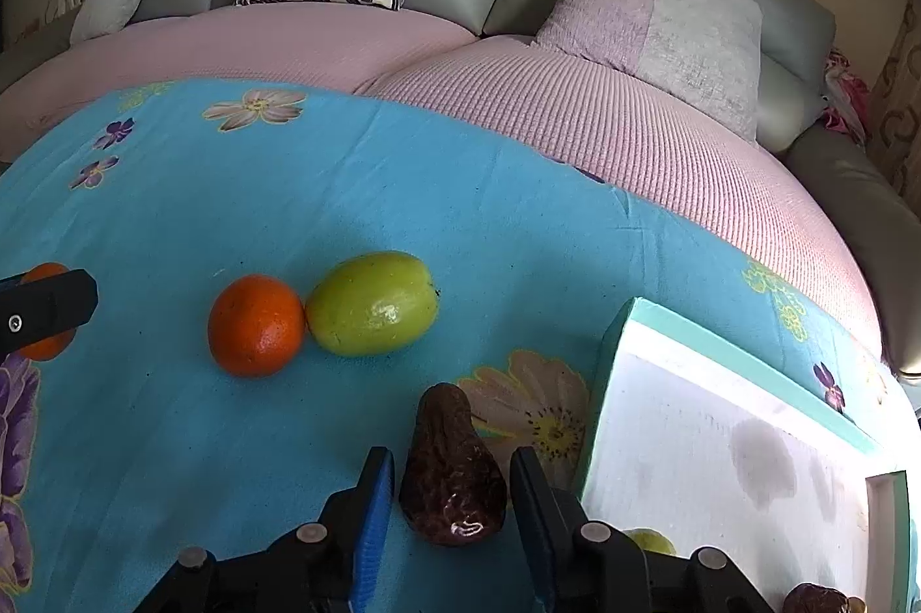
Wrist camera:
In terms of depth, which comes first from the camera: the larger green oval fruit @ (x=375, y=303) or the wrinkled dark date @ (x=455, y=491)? The wrinkled dark date.
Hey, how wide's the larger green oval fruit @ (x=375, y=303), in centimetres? 4.8 cm.
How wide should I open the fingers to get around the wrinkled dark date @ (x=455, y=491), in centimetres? 2.9 cm.
